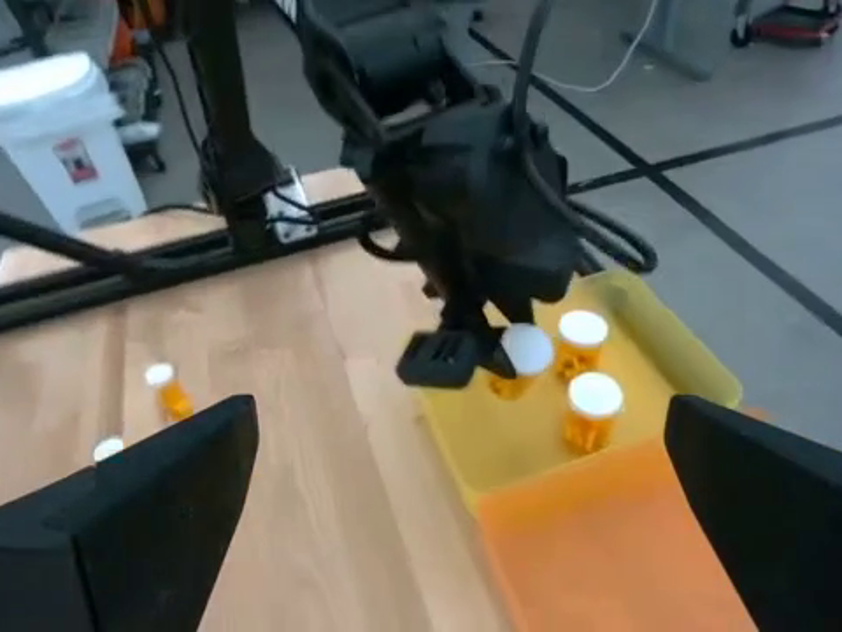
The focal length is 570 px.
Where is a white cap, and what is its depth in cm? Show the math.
Location: (592, 388)
Edge pixels: (569, 395), (621, 395)
Size in pixels = 621 - 569 = 52 px
Physical size ≈ 4.3 cm
Distance = focal length × physical size / size in pixels = 570 × 4.3 / 52 = 47.1 cm
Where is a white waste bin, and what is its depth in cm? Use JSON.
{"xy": [42, 104], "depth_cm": 193.7}
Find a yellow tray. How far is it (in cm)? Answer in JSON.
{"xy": [499, 439], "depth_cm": 53.1}
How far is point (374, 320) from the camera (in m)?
0.657
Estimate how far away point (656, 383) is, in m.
0.556
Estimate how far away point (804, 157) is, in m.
2.284
